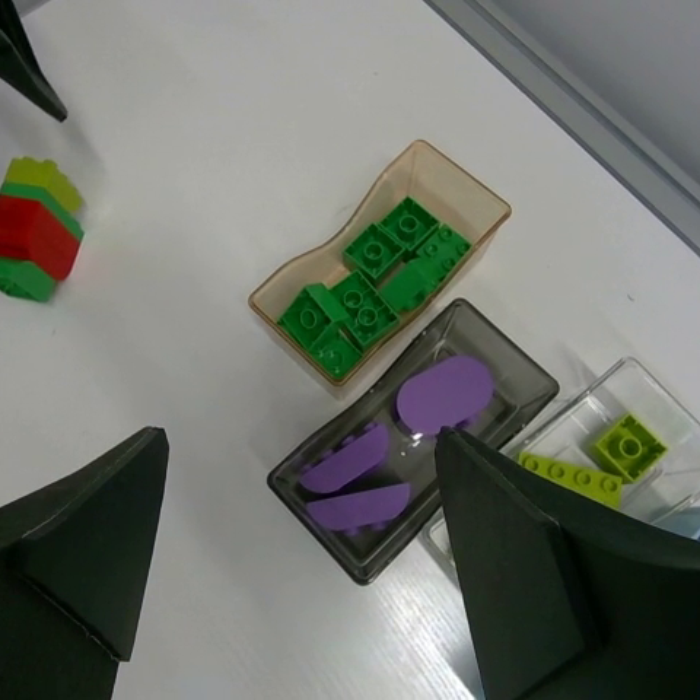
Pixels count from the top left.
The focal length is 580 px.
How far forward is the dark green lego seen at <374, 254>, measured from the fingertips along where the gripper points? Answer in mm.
244

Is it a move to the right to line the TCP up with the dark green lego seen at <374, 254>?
Yes.

